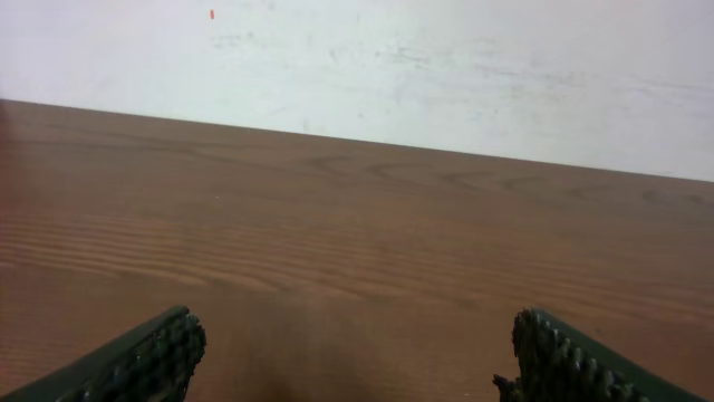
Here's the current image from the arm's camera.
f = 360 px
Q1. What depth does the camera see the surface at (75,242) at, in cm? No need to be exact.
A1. It's roughly 33 centimeters from the lens.

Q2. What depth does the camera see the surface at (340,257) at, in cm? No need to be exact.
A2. It's roughly 36 centimeters from the lens.

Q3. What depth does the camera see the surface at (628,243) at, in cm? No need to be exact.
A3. It's roughly 43 centimeters from the lens.

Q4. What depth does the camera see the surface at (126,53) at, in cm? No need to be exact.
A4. It's roughly 53 centimeters from the lens.

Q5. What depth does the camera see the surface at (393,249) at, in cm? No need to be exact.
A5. It's roughly 38 centimeters from the lens.

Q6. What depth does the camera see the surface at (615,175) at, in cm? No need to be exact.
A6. It's roughly 60 centimeters from the lens.

